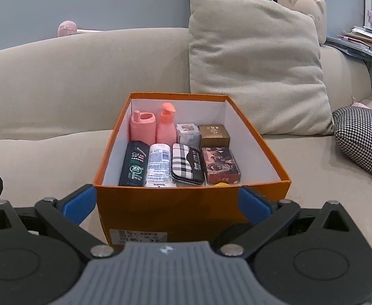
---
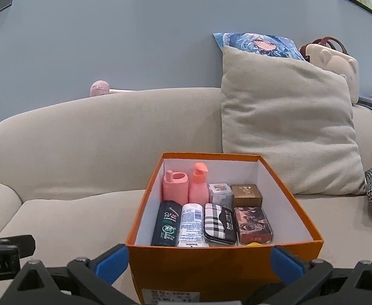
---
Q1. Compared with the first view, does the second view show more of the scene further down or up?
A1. up

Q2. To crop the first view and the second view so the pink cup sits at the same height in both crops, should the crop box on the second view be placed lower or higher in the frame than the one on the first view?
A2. lower

